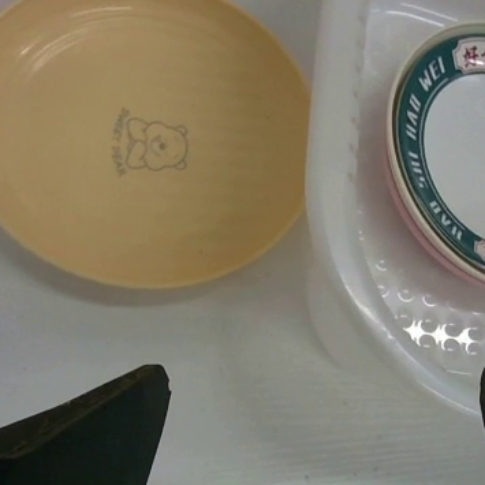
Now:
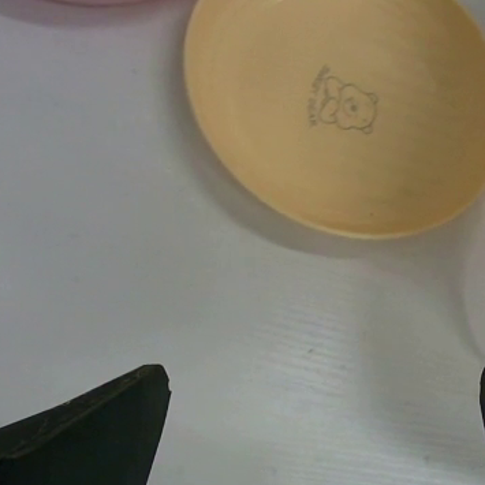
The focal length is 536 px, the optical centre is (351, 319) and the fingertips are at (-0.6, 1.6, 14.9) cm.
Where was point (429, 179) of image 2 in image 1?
[255, 201]
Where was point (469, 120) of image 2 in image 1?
[284, 131]
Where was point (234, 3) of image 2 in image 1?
[3, 66]
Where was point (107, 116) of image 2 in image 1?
out of view
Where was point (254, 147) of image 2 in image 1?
[62, 213]
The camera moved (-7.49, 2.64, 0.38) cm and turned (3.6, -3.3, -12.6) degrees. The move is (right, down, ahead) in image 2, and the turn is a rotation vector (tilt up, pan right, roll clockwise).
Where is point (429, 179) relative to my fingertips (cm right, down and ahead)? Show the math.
In image 1: (255, 201)
Lens distortion: small
Without the rotation = (255, 201) rotated by (-3.6, 3.3, 12.6) degrees = (311, 222)
Disparity in x = 311 - 429 = -118 px
Pixels from centre = 311 - 351 = -40 px
Depth = (focal length * move right - pixels from centre * move ahead) / disparity = (536 * (-7.49) - (-40) * 0.38) / (-118) = (-4014.64 - (-15.2)) / (-118) = -3999.44 / (-118) = 33.9 cm
Right of the camera = (x - centre x) * depth / focal length = (429 - 351) * 33.9 / 536 = 4.9 cm
Down from the camera = (y - centre y) * depth / focal length = (179 - 319) * 33.9 / 536 = -8.9 cm
From the fingertips = (right, down, depth) - fingertips = (4.9, -8.9, 33.9) - (-0.6, 1.6, 14.9) = (5.5, -10.5, 19.0) cm
Between the fingers? no
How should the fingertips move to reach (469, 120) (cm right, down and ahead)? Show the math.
In image 1: (284, 131)
Lens distortion: small
Without the rotation = (284, 131) rotated by (-3.6, 3.3, 12.6) degrees = (354, 162)
Disparity in x = 354 - 469 = -115 px
Pixels from centre = 354 - 351 = 3 px
Depth = (focal length * move right - pixels from centre * move ahead) / disparity = (536 * (-7.49) - 3 * 0.38) / (-115) = (-4014.64 - 1.14) / (-115) = -4015.78 / (-115) = 34.9 cm
Right of the camera = (x - centre x) * depth / focal length = (469 - 351) * 34.9 / 536 = 7.7 cm
Down from the camera = (y - centre y) * depth / focal length = (120 - 319) * 34.9 / 536 = -13.0 cm
From the fingertips = (right, down, depth) - fingertips = (7.7, -13.0, 34.9) - (-0.6, 1.6, 14.9) = (8.3, -14.6, 20.0) cm
Between the fingers? no
